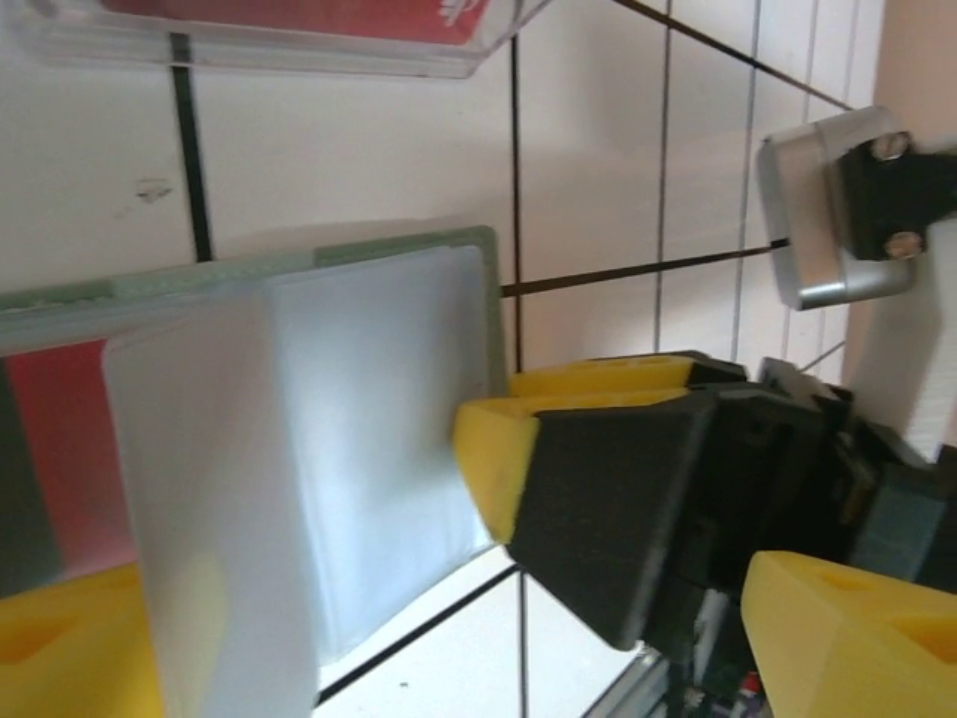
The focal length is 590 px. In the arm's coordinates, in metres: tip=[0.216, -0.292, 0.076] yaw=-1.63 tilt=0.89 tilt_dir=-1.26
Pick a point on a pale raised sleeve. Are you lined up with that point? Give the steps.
Pale raised sleeve: pixel (193, 494)
Where the gripper would land if lowered vertically: (298, 492)
Offset right in the image ≈ -0.029 m
Offset up in the image ≈ 0.012 m
Image right, in the arm's axes = (cos(yaw), sin(yaw)) = (cos(-1.63), sin(-1.63)) = (-0.059, -0.998)
Image up, in the arm's axes = (-sin(yaw), cos(yaw)) = (0.998, -0.059)
Move = offset right × image right + offset up × image up = -0.029 × (-0.059, -0.998) + 0.012 × (0.998, -0.059) = (0.014, 0.028) m
Target = tip + move = (0.216, -0.292) + (0.014, 0.028) = (0.230, -0.264) m
Distance to move = √(0.014² + 0.028²) = 0.031 m
Lined up (within 0.02 m)? 0.031 ≥ 0.02, so no
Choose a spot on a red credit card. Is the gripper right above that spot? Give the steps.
Red credit card: pixel (44, 448)
Where the gripper would land if lowered vertically: (298, 492)
Offset right in the image ≈ -0.043 m
Offset up in the image ≈ 0.018 m
Image right, in the arm's axes = (cos(yaw), sin(yaw)) = (cos(-1.63), sin(-1.63)) = (-0.059, -0.998)
Image up, in the arm's axes = (-sin(yaw), cos(yaw)) = (0.998, -0.059)
Move = offset right × image right + offset up × image up = -0.043 × (-0.059, -0.998) + 0.018 × (0.998, -0.059) = (0.021, 0.042) m
Target = tip + move = (0.216, -0.292) + (0.021, 0.042) = (0.237, -0.250) m
Distance to move = √(0.021² + 0.042²) = 0.047 m
Lined up (within 0.02 m)? 0.047 ≥ 0.02, so no
